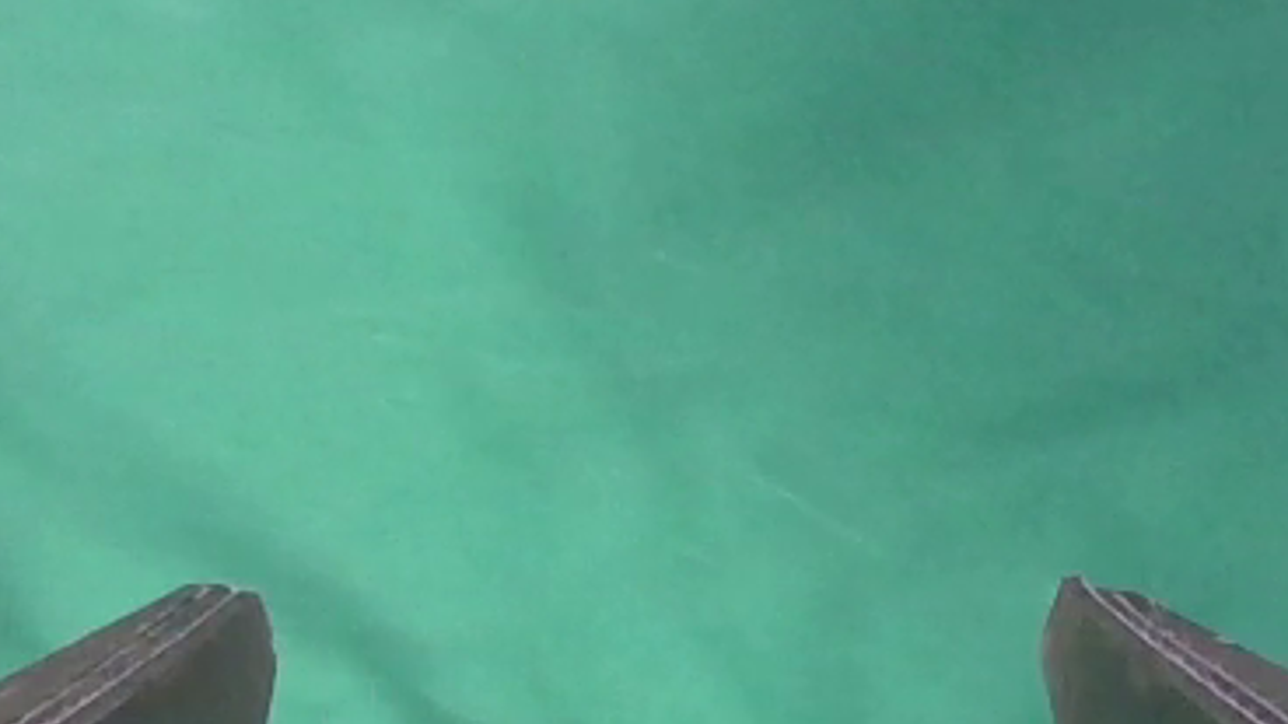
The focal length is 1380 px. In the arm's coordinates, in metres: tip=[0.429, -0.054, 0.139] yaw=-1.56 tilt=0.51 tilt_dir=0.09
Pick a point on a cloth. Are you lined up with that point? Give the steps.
Cloth: pixel (638, 148)
Spot straight below the gripper: (668, 290)
Offset right in the picture ≈ -0.007 m
Offset up in the picture ≈ 0.027 m
Picture right, in the arm's axes = (cos(yaw), sin(yaw)) = (cos(-1.56), sin(-1.56)) = (0.011, -1.000)
Picture up, in the arm's axes = (-sin(yaw), cos(yaw)) = (1.000, 0.011)
Move = offset right * picture right + offset up * picture up = -0.007 * (0.011, -1.000) + 0.027 * (1.000, 0.011) = (0.027, 0.007) m
New position = tip + move = (0.429, -0.054) + (0.027, 0.007) = (0.456, -0.047) m
Length of the move = sqrt(0.027^2 + 0.007^2) = 0.028 m
Lined up (within 0.02 m)? 0.028 >= 0.02, so no
